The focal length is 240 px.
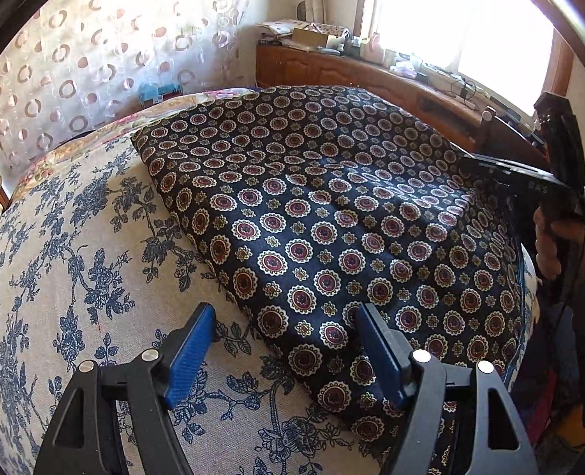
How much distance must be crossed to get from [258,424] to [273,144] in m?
0.201

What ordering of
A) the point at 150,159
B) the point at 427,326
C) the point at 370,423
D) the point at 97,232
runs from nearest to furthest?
the point at 370,423, the point at 427,326, the point at 97,232, the point at 150,159

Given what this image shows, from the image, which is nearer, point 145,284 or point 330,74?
point 145,284

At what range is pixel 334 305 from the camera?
0.115m

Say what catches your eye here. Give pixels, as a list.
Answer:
- blue-flowered white cover [77,267]

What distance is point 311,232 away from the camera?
14.0 cm

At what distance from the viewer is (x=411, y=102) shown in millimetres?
1003

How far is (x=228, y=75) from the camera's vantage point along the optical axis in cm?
166.3

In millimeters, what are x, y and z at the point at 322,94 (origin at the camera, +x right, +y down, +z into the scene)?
(32, -154, 225)

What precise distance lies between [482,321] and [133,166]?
310mm

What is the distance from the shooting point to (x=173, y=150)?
17.1 cm

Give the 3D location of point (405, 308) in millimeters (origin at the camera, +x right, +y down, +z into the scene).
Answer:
(63, 39, 120)

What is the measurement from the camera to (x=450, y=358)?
10.1 cm

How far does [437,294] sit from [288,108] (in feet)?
0.662

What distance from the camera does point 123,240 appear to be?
139mm

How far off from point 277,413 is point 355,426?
3.8 centimetres

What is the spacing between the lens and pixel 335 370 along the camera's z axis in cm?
9.7

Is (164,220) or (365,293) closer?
(365,293)
